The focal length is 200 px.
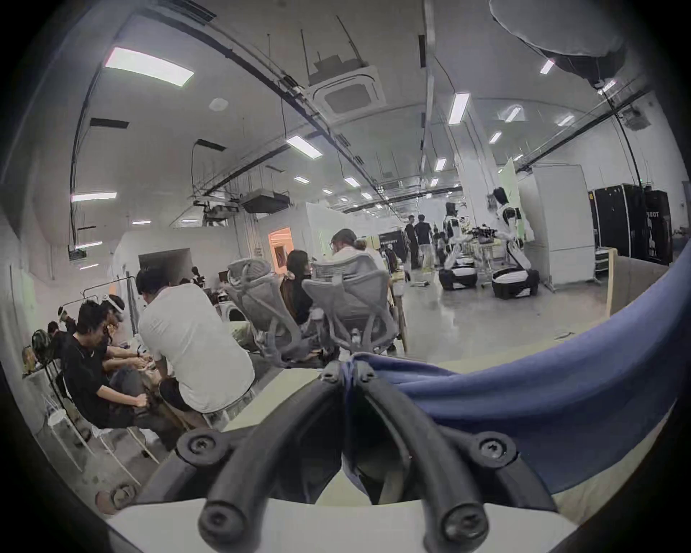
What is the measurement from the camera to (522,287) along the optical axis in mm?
2084

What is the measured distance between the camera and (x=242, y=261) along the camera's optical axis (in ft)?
3.94

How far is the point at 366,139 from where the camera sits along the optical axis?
6.06 meters

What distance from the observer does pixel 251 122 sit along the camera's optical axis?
4129 millimetres

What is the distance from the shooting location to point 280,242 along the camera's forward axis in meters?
7.26

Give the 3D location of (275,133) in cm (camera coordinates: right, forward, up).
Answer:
(-205.7, 480.8, 420.9)

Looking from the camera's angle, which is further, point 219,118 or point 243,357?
point 219,118

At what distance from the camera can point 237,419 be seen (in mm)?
676

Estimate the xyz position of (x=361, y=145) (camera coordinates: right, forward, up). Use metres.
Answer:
(0.548, 6.424, 4.746)

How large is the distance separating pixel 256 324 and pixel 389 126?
6.93 metres

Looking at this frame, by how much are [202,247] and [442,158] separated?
27.659ft

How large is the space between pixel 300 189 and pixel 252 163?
3.48 metres

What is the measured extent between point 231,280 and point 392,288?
1146mm

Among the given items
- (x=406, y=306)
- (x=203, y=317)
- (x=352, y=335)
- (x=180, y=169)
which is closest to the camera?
(x=203, y=317)

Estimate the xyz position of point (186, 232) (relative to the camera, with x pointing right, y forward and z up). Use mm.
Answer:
(-5358, 5444, 1502)

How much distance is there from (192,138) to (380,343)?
667.5 centimetres

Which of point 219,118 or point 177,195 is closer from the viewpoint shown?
point 219,118

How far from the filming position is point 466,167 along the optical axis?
452.9cm

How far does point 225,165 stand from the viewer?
5.71 m

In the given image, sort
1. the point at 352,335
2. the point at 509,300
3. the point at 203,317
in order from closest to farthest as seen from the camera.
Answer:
the point at 203,317
the point at 352,335
the point at 509,300

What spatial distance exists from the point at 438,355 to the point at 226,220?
26.670 ft

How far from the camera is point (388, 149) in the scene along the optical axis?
6.60 meters
